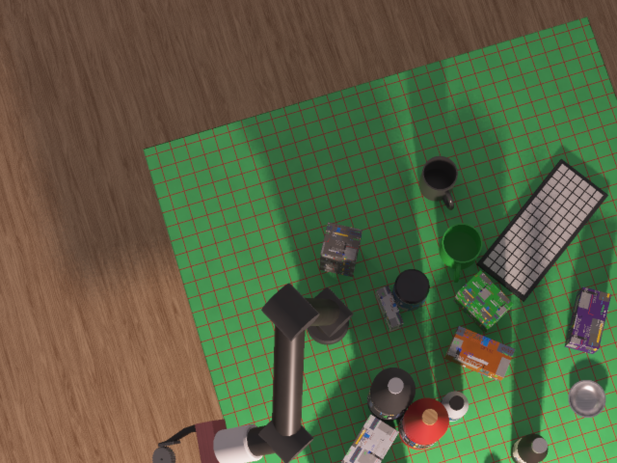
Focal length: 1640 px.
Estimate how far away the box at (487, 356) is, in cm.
338.8
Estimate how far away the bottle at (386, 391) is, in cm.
328.0
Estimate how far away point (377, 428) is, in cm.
341.8
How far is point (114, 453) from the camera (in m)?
4.17
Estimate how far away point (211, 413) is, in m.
4.19
